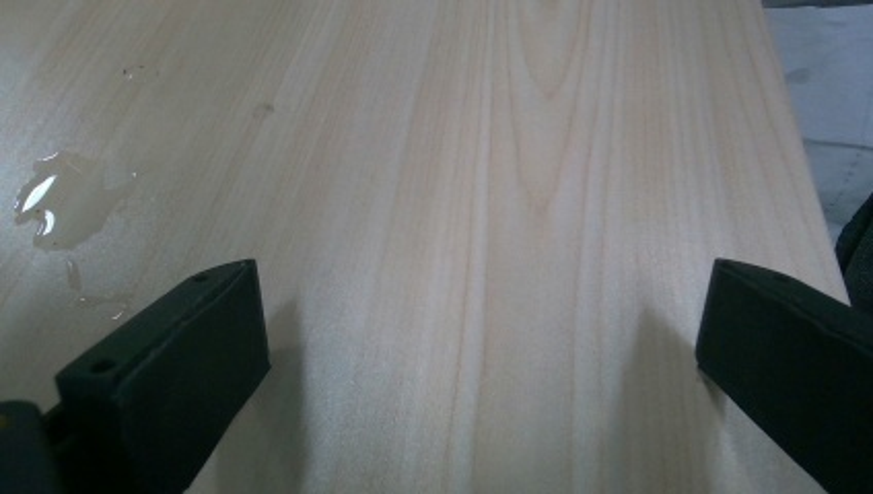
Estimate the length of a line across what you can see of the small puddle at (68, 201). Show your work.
Physical span ≈ 2.7 cm
Edge pixels: (44, 248), (91, 159)
Apparent span = √((91 − 44)² + (248 − 159)²) = 101 px
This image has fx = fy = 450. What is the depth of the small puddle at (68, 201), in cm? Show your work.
Depth = focal length × physical span / apparent span = 450 × 2.7 / 101 = 12.0 cm
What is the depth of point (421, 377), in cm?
9.4
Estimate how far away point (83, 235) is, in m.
0.109
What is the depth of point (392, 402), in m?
0.092
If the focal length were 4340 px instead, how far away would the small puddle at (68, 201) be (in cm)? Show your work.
Depth = focal length × physical span / apparent span = 4340 × 2.7 / 101 = 116.0 cm
